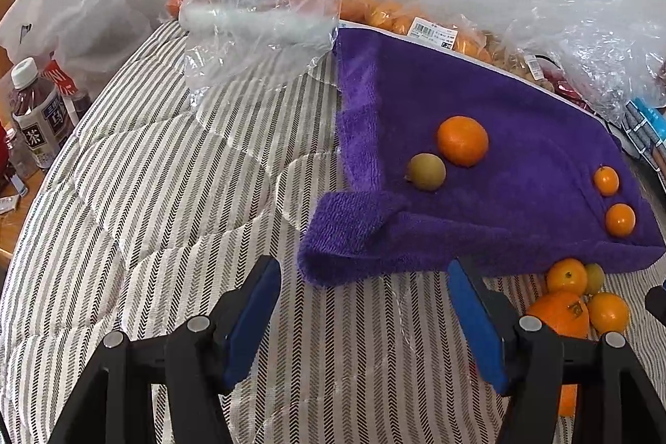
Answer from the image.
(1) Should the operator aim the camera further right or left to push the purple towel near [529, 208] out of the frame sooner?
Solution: Left
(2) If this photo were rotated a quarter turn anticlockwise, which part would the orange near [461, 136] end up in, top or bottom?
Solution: Top
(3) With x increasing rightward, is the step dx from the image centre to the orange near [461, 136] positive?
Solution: Yes
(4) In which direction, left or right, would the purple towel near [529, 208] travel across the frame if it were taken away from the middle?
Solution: Right
